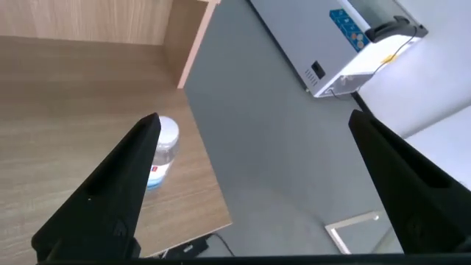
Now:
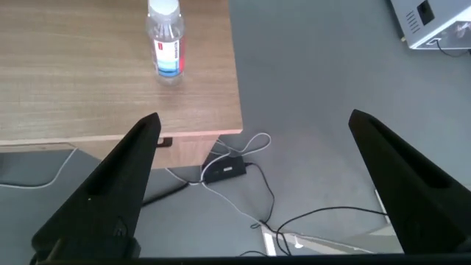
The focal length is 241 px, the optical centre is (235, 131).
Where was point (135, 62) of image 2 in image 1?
hidden
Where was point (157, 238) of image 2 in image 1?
out of view
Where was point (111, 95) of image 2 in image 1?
hidden
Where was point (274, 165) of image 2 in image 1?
[233, 229]
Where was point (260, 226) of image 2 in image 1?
out of view
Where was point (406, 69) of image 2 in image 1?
[316, 114]
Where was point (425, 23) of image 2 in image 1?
[320, 77]
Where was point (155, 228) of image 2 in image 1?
out of view
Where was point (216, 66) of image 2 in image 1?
[190, 161]
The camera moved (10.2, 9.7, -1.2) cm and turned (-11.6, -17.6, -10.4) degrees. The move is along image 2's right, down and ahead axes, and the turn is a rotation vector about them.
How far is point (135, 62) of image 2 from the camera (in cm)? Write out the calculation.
In image 1: hidden, so can't triangulate
Estimated depth: about 47.5 cm
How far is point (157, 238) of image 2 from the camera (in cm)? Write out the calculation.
In image 1: out of view, so can't triangulate
Estimated depth: about 108.2 cm
